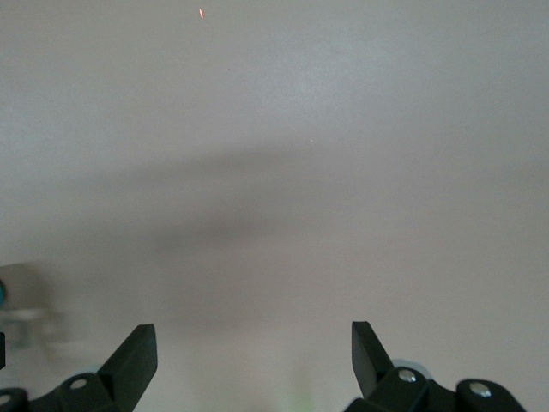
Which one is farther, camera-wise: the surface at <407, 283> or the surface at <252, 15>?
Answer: the surface at <407, 283>
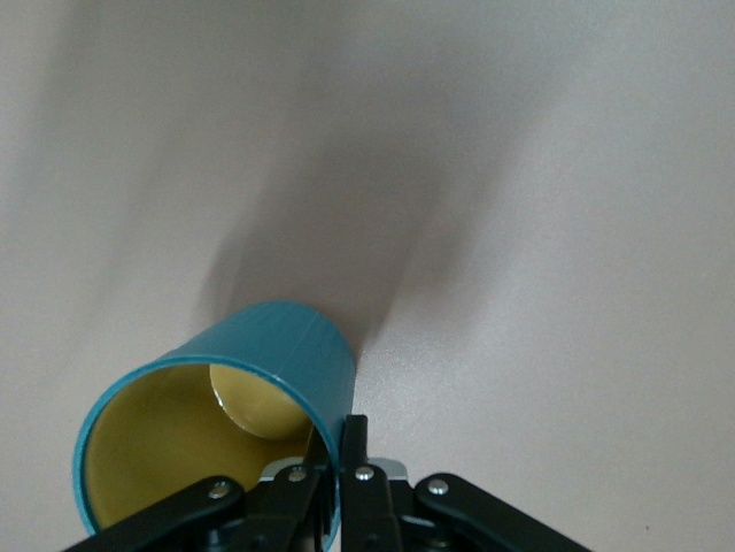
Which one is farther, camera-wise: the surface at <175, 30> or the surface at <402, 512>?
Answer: the surface at <175, 30>
